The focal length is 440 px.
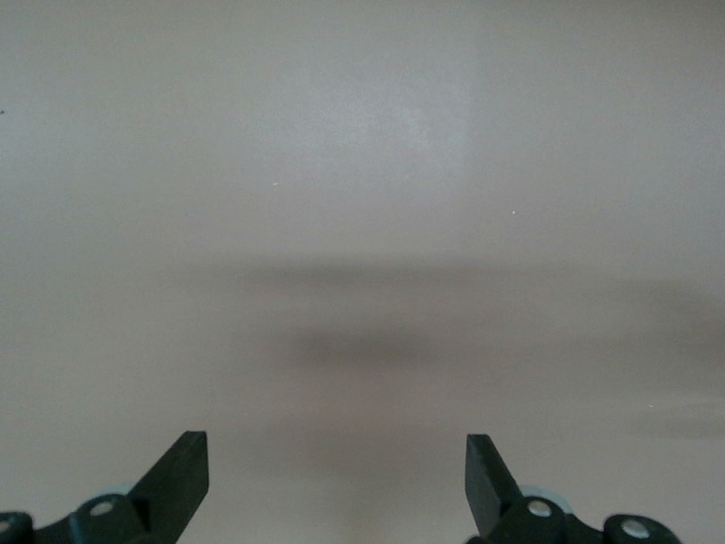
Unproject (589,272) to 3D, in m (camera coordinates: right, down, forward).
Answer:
(0.263, -0.005, 0.514)

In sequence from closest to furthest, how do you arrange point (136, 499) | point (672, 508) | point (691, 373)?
point (136, 499) → point (691, 373) → point (672, 508)

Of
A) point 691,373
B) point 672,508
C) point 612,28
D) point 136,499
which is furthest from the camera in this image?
point 672,508

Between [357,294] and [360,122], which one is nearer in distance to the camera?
[360,122]

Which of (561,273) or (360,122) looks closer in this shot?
(360,122)

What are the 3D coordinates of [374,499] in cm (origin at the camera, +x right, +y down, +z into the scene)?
(1.1, 29.7, 58.4)

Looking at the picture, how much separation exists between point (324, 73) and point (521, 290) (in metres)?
0.33

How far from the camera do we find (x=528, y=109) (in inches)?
18.73

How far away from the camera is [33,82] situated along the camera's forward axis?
47.4cm

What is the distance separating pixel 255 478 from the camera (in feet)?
1.90

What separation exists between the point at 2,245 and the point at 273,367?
34.9 centimetres

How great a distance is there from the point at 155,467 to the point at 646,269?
0.55 meters

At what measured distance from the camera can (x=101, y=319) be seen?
0.53 meters

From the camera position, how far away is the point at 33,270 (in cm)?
51.9

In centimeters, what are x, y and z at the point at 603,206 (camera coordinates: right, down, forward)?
(27.1, -8.0, 49.8)

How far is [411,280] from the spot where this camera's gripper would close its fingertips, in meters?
0.36

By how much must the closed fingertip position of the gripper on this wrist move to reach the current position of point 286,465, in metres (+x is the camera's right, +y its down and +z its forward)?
(-0.095, 0.185, 0.410)

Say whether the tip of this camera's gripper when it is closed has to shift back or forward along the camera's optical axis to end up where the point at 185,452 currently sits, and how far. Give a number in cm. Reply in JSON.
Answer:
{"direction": "back", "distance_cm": 3.0}

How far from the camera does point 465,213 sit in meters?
0.50

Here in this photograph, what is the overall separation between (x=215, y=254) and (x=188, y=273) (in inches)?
1.63

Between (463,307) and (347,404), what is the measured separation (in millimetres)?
189

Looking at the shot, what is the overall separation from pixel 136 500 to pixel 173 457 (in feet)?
0.06

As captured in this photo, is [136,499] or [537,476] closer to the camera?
[136,499]

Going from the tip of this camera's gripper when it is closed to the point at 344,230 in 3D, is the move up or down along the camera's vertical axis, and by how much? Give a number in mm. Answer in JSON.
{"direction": "up", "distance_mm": 115}

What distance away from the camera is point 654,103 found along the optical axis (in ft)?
1.55

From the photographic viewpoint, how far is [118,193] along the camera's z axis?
19.66 inches

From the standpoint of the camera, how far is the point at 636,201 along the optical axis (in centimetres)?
49.6
